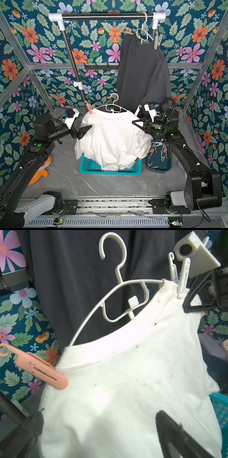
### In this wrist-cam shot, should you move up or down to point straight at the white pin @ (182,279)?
Looks like up.

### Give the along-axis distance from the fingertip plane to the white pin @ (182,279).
That'd be 18.9cm.

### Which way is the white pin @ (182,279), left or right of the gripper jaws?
The answer is right.

